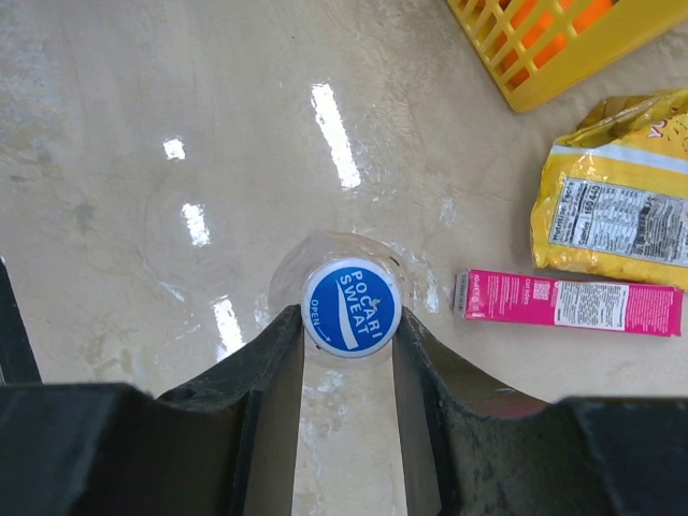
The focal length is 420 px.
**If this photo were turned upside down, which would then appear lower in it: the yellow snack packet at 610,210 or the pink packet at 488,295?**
the yellow snack packet

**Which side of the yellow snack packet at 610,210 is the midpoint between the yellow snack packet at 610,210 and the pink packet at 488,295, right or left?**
left

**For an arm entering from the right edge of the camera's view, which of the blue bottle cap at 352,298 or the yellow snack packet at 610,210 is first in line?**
the yellow snack packet

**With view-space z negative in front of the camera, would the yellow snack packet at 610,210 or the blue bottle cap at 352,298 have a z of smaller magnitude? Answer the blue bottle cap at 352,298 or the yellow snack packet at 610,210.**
the blue bottle cap

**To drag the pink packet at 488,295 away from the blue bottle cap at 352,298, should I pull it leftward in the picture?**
no

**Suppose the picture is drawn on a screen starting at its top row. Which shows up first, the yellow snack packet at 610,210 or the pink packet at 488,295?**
the yellow snack packet

